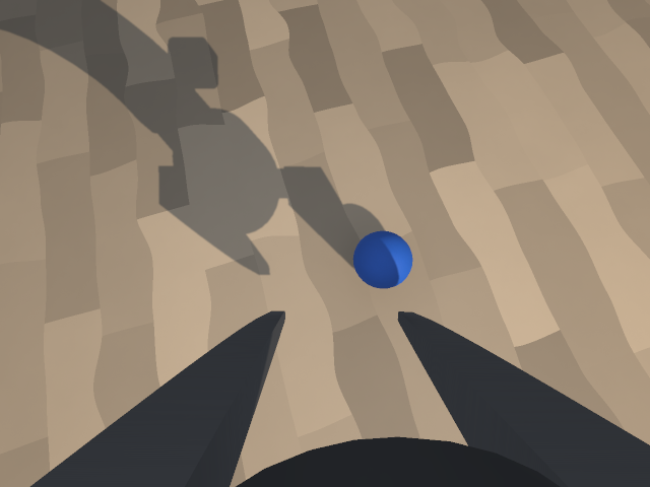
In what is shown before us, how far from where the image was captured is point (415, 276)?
19.5cm

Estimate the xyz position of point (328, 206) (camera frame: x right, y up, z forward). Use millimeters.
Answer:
(3, 33, 211)

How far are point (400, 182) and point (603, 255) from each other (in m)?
0.176

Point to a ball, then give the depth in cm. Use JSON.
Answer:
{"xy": [383, 260], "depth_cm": 15.6}

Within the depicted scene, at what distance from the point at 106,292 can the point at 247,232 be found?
4.90 inches

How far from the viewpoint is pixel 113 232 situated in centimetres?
20.9

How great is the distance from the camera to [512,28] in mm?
257

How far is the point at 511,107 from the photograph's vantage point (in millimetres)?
233

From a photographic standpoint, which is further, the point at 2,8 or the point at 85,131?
the point at 2,8

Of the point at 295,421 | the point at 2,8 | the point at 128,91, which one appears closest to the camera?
the point at 295,421

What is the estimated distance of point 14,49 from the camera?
0.862 ft

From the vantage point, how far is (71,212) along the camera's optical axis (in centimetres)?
21.4

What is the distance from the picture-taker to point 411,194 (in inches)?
8.37

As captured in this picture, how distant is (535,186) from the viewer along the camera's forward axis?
21.2cm

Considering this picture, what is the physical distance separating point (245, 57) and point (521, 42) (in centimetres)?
29.4

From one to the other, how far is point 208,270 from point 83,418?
13.5cm

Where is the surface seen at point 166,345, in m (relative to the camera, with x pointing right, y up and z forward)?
(-0.124, -0.080, 0.186)
